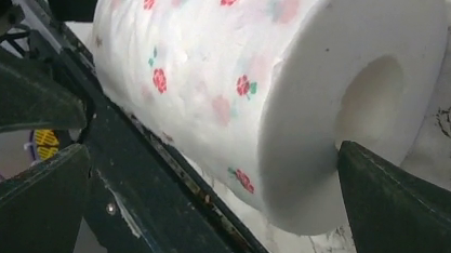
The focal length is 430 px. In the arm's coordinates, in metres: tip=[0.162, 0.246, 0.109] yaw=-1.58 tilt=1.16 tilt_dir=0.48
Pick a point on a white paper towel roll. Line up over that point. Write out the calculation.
White paper towel roll: pixel (235, 38)
Going straight down, the gripper lands at: (212, 151)
Gap right in the picture ≈ 0.026 m
Gap up in the picture ≈ 0.034 m
Picture right, in the arm's axes = (cos(yaw), sin(yaw)) = (cos(-1.58), sin(-1.58)) = (-0.009, -1.000)
Picture up, in the arm's axes = (-sin(yaw), cos(yaw)) = (1.000, -0.009)
Move = gap right × picture right + gap up × picture up = 0.026 × (-0.009, -1.000) + 0.034 × (1.000, -0.009) = (0.034, -0.026) m
Target = tip + move = (0.162, 0.246) + (0.034, -0.026) = (0.196, 0.220) m
Length of the move = √(0.034² + (-0.026)²) = 0.043 m
Lined up before the move (within 0.02 m)? 0.043 ≥ 0.02, so no
